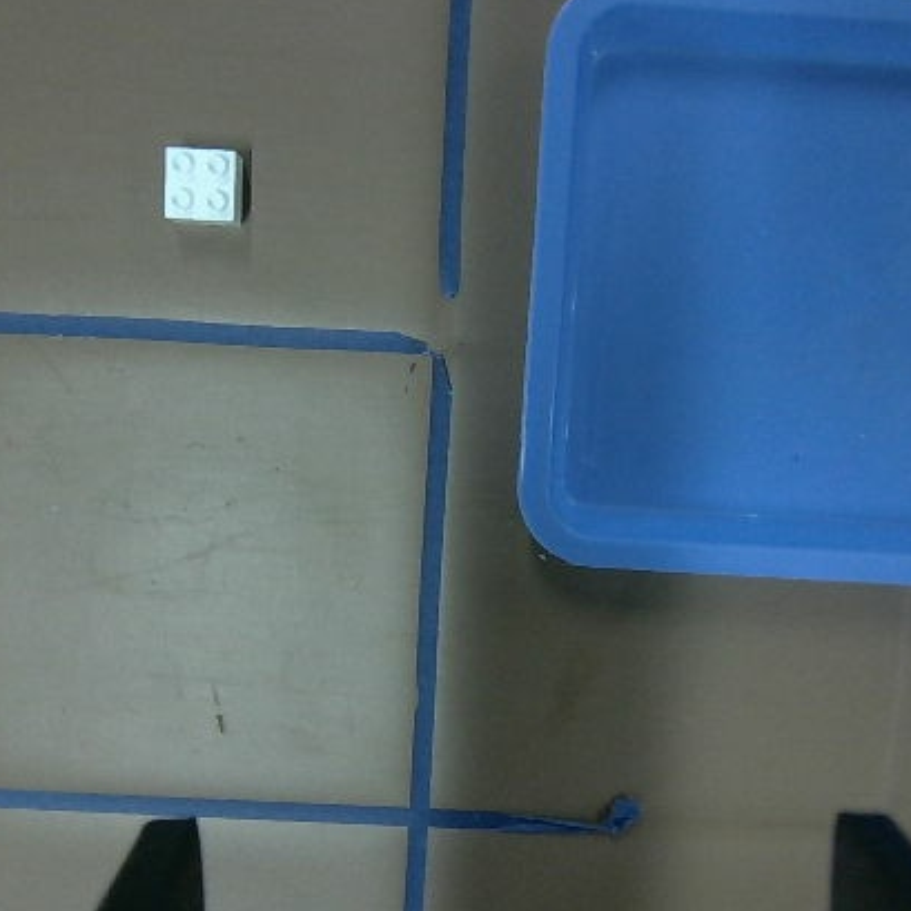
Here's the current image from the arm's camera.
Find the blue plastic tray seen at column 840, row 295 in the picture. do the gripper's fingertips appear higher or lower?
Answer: The gripper's fingertips are lower in the picture.
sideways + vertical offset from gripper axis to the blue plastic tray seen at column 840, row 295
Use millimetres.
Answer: It's 177 mm right and 96 mm up in the gripper's frame.
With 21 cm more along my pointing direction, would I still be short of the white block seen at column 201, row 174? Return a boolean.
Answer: true
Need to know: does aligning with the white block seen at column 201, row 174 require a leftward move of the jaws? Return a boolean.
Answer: true
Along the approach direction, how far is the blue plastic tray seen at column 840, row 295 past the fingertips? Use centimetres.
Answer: Around 35.3 cm forward.
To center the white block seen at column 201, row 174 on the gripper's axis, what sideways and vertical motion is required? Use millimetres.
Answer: The in-plane displacement from the gripper axis to the white block seen at column 201, row 174 amounts to 125 mm left and 150 mm up.
